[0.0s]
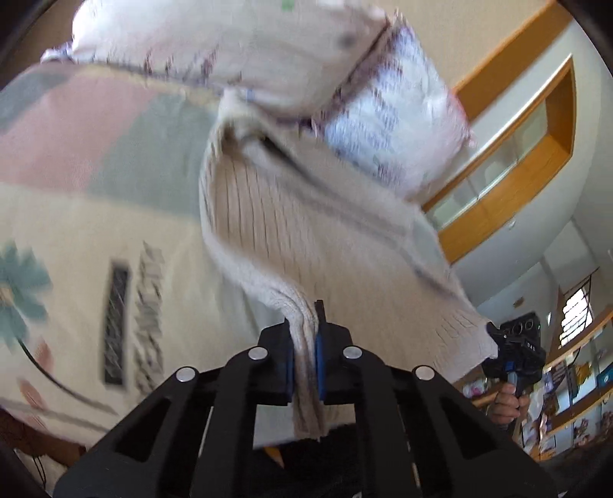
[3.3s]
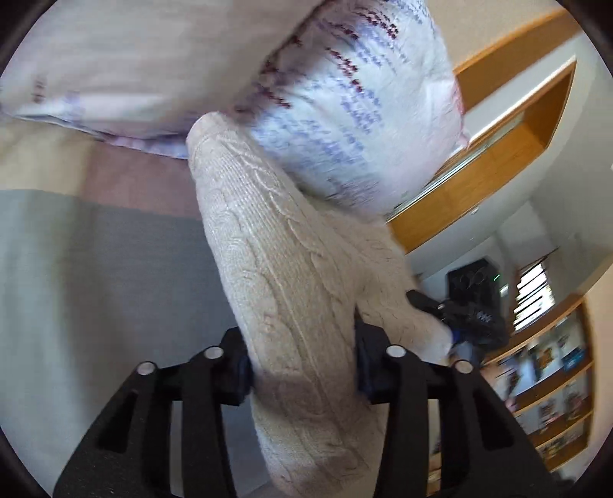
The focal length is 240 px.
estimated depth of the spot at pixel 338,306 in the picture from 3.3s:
9.9 cm
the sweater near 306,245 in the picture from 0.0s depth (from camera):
22.9 cm
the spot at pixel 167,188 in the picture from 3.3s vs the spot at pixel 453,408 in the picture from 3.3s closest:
The spot at pixel 453,408 in the picture from 3.3s
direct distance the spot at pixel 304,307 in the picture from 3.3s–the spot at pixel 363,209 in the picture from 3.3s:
36.7 cm
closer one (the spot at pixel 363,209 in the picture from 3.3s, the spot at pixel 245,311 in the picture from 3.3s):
The spot at pixel 245,311 in the picture from 3.3s
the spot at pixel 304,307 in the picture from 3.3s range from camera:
9.2 cm
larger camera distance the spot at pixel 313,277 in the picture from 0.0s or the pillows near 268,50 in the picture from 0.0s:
The pillows near 268,50 in the picture from 0.0s
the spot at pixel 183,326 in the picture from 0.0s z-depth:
11.6 cm
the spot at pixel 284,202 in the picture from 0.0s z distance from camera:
24.5 cm
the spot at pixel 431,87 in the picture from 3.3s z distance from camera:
24.4 cm
